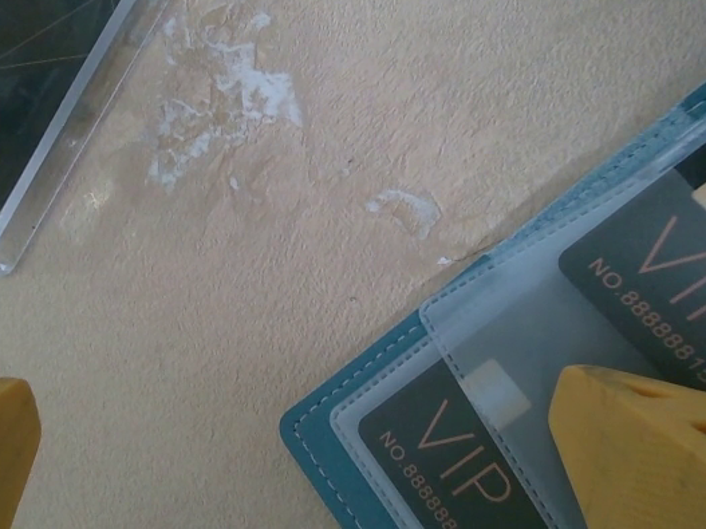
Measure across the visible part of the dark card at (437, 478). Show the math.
True span ≈ 2.0 cm
Endpoints: (404, 499), (493, 443)
Apparent span = √((493 - 404)² + (499 - 443)²) = 105 px
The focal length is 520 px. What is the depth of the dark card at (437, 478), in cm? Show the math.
Depth = focal length · true span / apparent span = 520 · 2.0 / 105 = 9.9 cm
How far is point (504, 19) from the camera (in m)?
0.110
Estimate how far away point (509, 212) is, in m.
0.105
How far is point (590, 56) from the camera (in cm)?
10.4
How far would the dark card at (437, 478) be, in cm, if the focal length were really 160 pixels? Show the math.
Depth = focal length · true span / apparent span = 160 · 2.0 / 105 = 3.0 cm
